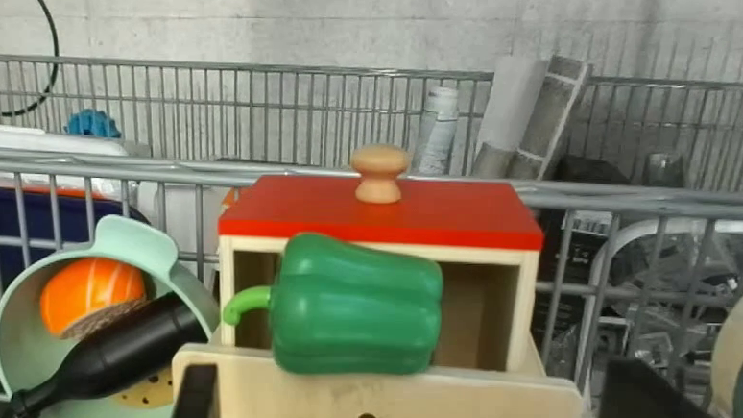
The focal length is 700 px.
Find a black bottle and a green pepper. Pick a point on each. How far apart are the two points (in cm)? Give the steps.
Black bottle: pixel (119, 356), depth ≈ 33.7 cm
Green pepper: pixel (353, 296), depth ≈ 22.4 cm
Difference across the image ≈ 10.5 cm
Depth difference = 33.7 − 22.4 = 11.3 cm
Total distance = √(difference across the image² + depth difference²) = √(10.5² + 11.3²) = 15.4 cm
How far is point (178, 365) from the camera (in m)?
0.266
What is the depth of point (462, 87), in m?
0.869
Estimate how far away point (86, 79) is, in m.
1.022
